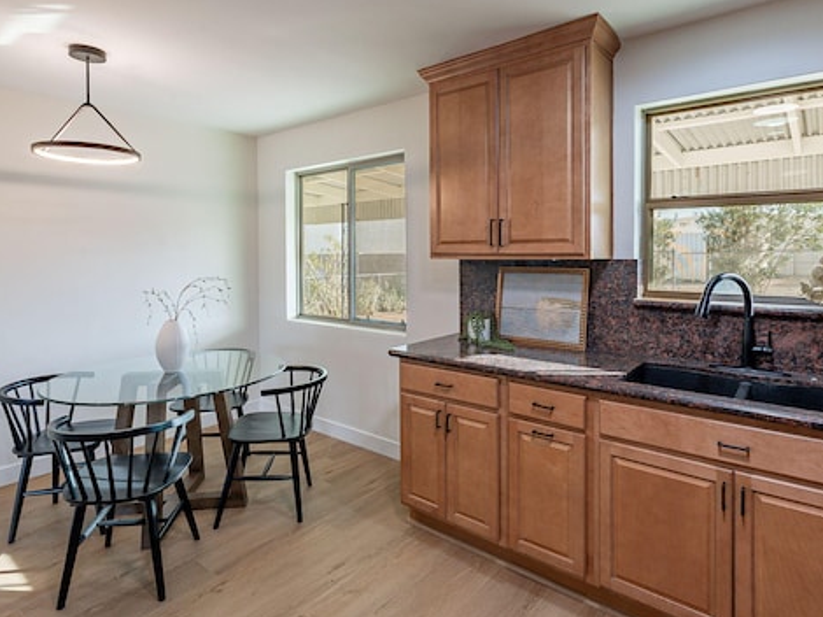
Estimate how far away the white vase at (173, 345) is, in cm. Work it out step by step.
Edges: (171, 318), (171, 372)
True size ≈ 30.6 cm
Size in pixels = 372 - 318 = 54 px
Focal length ≈ 500 px
Distance from the camera = focal length * true size / size in pixels = 500 * 30.6 / 54 = 283.3 cm
